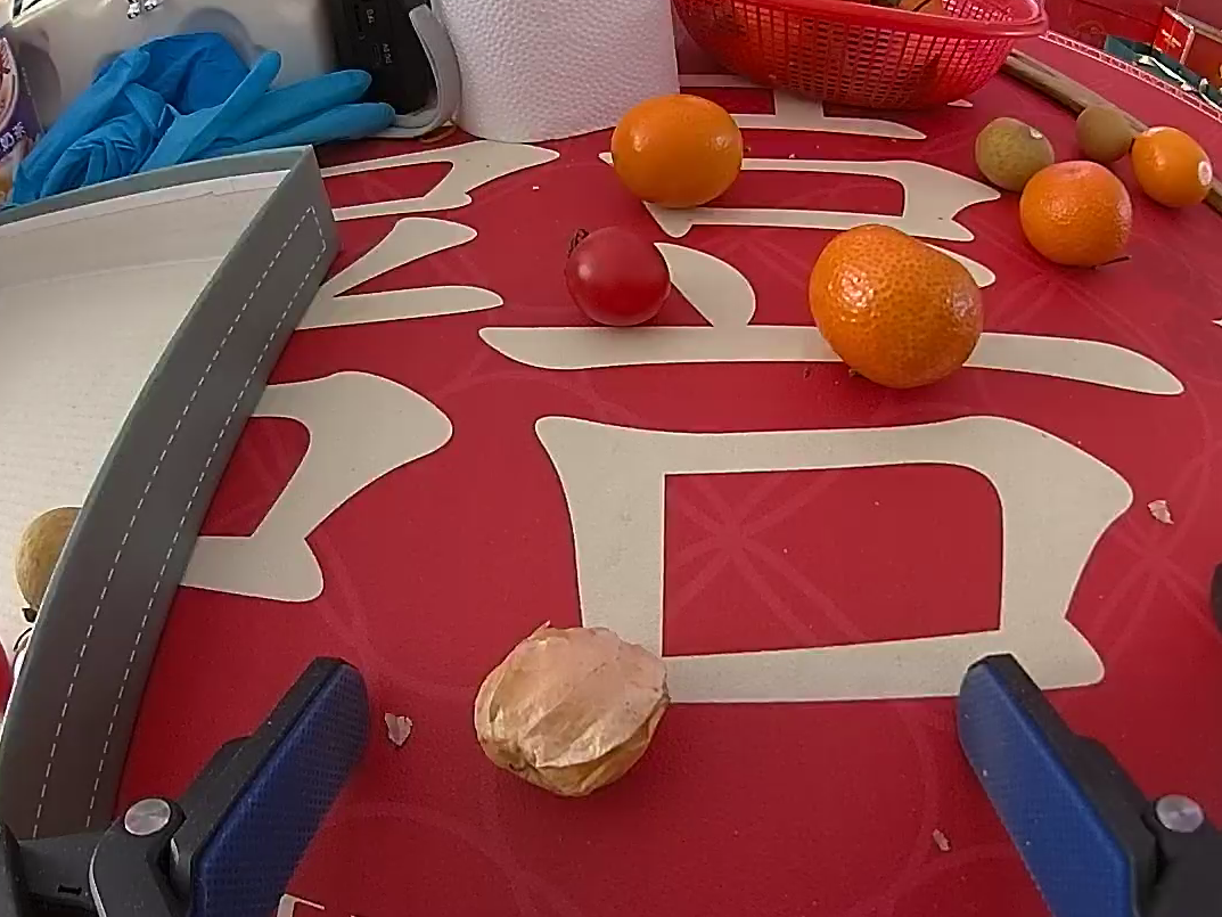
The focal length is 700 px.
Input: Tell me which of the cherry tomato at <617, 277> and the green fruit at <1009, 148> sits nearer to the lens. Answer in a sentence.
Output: Comparing the cherry tomato at <617, 277> and the green fruit at <1009, 148>, the smaller distance from the camera belongs to the cherry tomato.
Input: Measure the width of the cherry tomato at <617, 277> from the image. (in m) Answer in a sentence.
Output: For the cherry tomato at <617, 277>, the width is 0.022m.
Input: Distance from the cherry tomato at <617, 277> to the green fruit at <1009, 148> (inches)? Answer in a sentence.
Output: A string stretched from the green fruit at <1009, 148> to the cherry tomato at <617, 277> would measure 5.7in.
